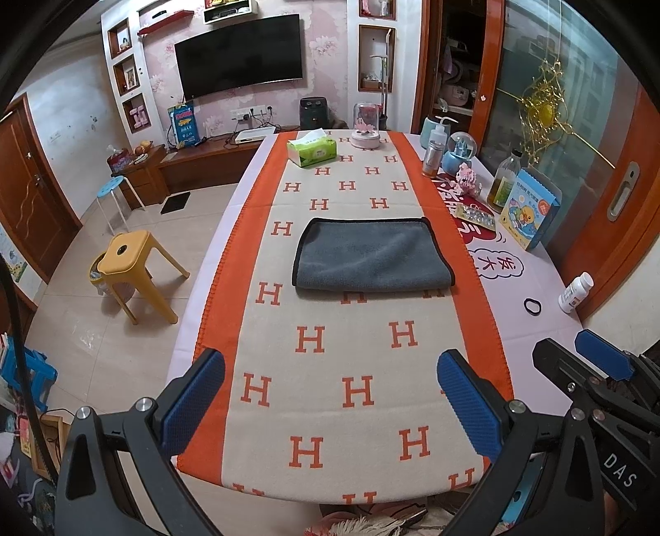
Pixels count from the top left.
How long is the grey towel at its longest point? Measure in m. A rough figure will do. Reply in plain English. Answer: Roughly 0.30 meters.
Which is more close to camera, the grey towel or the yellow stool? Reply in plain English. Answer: The grey towel is nearer the lens.
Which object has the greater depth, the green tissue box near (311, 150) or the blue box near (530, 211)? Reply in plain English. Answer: The green tissue box is farther.
